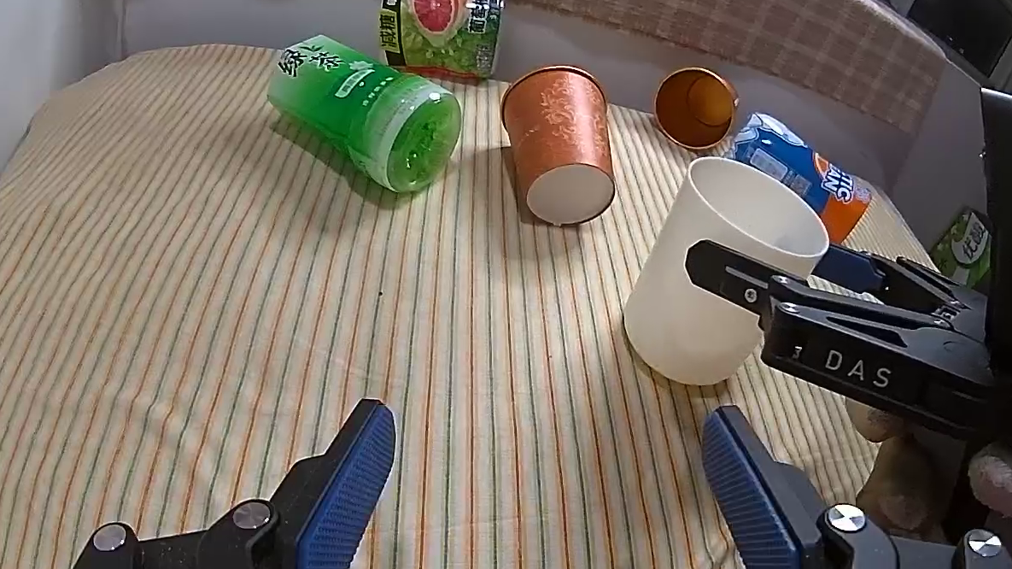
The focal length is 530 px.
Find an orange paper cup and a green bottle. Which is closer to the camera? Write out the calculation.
Orange paper cup: at (552, 107), depth ~ 29.7 cm
Green bottle: at (396, 126), depth ~ 25.2 cm
Compare the depths: 25.2 < 29.7
Closer: green bottle
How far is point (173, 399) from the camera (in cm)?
17.2
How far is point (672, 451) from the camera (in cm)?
22.9
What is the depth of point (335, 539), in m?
0.08
